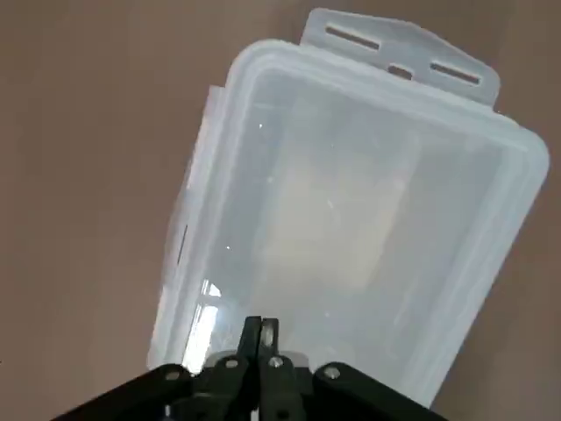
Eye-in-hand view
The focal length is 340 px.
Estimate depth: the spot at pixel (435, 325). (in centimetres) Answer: 29.3 cm.
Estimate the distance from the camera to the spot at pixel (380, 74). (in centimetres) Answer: 16.4 cm.
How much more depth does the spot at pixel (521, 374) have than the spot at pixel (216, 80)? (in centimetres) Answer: 5.8 cm.
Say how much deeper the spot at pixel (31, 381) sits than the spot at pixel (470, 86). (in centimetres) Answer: 7.4 cm.
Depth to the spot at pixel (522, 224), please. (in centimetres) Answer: 28.4 cm.
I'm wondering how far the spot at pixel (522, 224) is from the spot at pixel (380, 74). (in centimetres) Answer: 21.1 cm.
